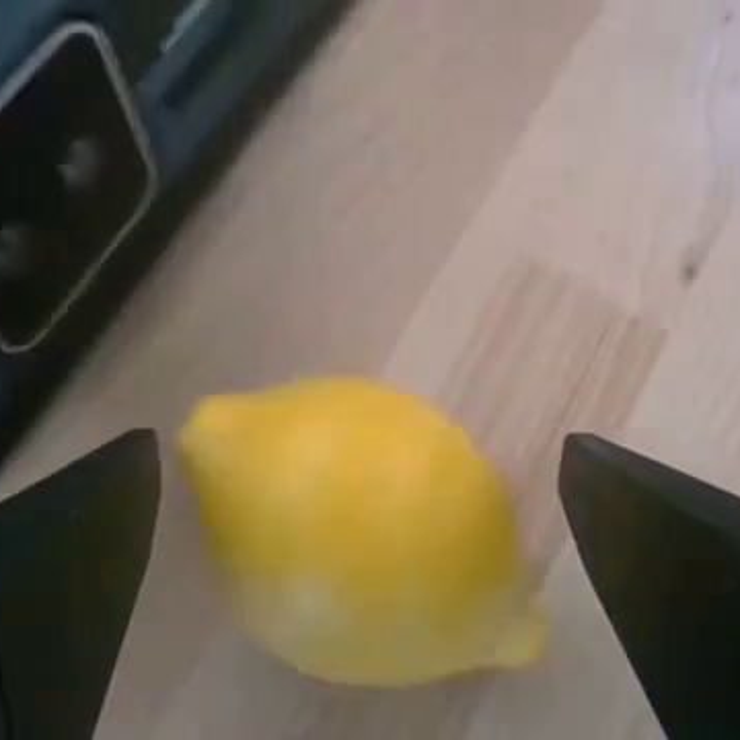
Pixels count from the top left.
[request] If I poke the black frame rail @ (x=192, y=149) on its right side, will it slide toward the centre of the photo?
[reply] No
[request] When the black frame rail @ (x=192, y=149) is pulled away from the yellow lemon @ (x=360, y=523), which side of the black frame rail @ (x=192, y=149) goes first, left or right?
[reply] Left
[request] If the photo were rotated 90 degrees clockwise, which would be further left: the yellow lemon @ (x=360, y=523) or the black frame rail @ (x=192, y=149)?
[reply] The yellow lemon
